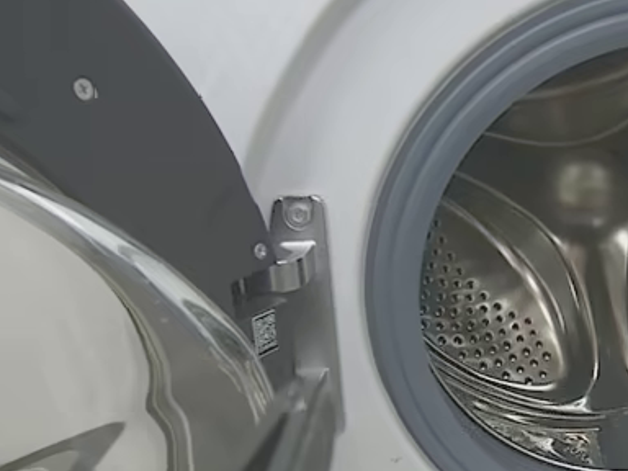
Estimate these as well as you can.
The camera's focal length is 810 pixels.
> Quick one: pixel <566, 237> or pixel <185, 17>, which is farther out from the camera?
pixel <566, 237>
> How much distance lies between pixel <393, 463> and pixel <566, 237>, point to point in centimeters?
40.8
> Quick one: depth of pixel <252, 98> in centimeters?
42.9
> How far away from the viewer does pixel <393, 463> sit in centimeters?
48.0
